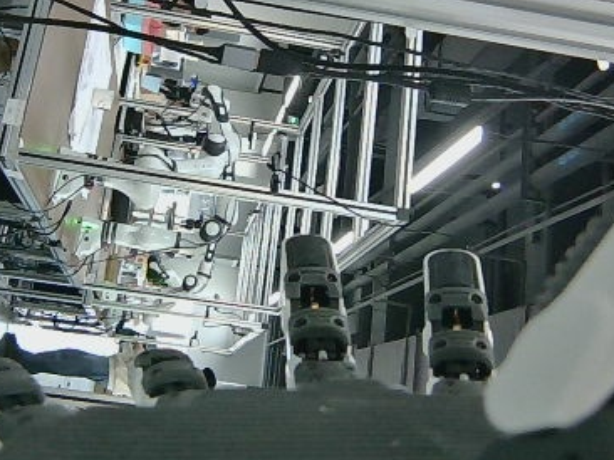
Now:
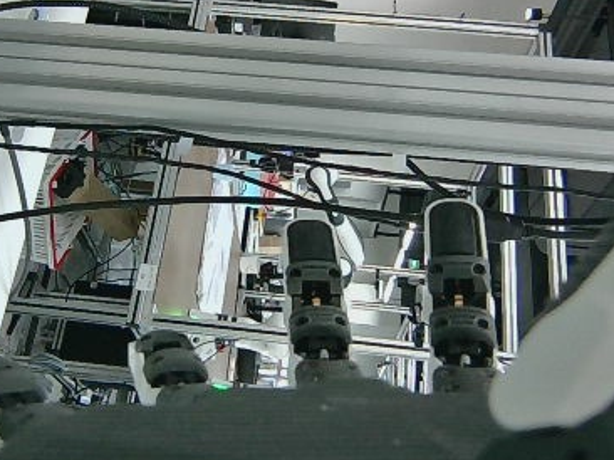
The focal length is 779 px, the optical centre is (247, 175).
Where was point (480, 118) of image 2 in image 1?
out of view
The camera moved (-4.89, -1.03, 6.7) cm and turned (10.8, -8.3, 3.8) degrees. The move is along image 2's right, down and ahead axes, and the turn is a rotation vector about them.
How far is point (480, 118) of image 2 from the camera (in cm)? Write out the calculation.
Same point in image 1: out of view, so can't triangulate
Depth by eye ≈ 45.2 cm
